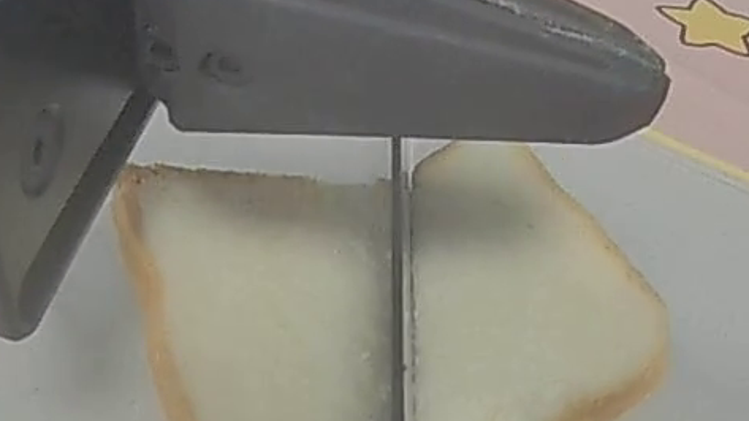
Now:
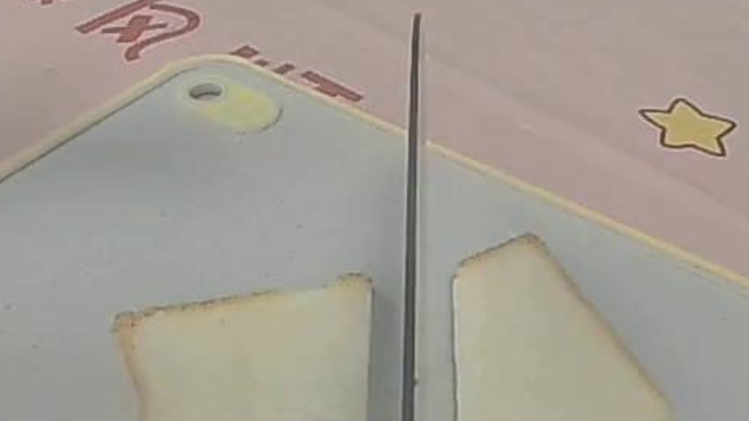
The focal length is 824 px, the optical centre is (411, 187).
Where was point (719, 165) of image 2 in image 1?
[747, 66]
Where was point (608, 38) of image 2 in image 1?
out of view
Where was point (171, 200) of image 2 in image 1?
hidden
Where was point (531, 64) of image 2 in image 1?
out of view
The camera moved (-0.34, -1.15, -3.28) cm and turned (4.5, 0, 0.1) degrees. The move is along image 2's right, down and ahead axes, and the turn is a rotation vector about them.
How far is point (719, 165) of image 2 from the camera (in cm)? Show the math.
In image 1: (747, 66)
Lens distortion: too large to triangulate
Depth: about 29.3 cm
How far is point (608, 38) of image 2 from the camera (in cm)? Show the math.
In image 1: out of view, so can't triangulate
Depth: about 36.5 cm
